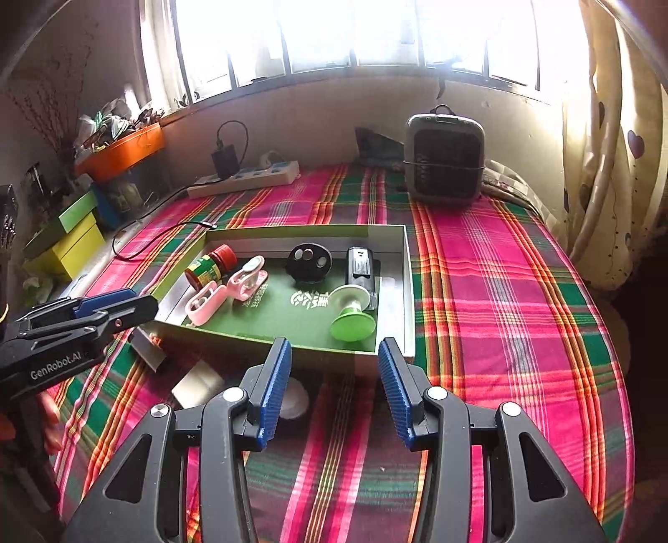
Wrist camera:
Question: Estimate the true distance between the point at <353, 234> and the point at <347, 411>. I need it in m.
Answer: 0.172 meters

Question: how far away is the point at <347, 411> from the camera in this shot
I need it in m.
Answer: 0.159 meters

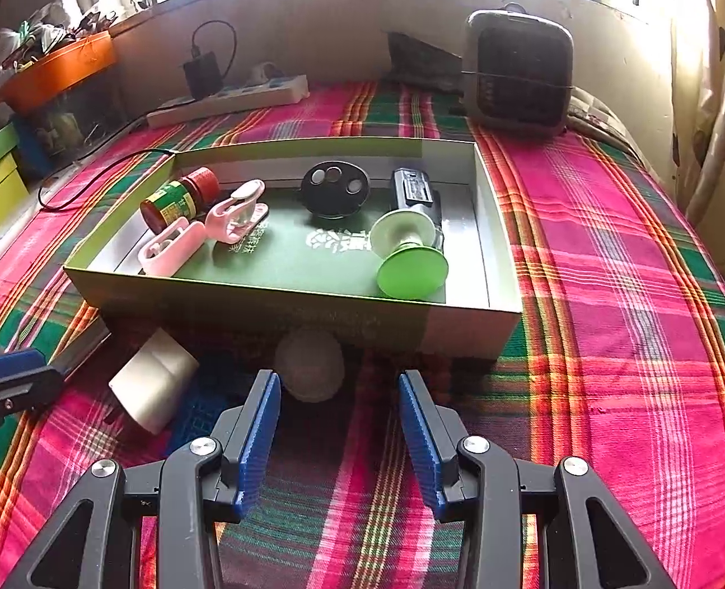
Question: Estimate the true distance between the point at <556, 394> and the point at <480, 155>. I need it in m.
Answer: 0.150 meters

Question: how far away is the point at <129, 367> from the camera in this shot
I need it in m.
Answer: 0.129 meters

